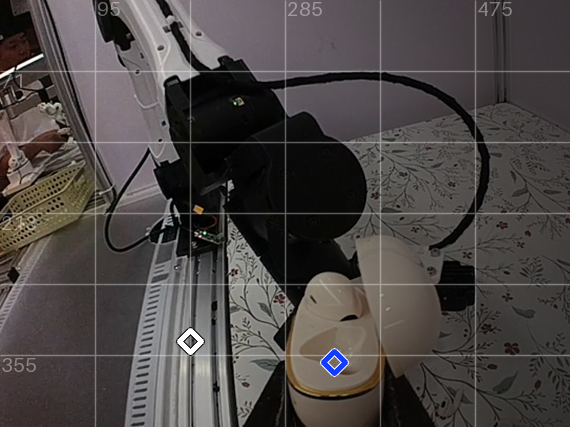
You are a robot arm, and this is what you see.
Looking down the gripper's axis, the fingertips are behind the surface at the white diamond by 20.7 cm.
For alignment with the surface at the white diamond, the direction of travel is left.
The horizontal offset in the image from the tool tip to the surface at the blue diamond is 0.1 cm left.
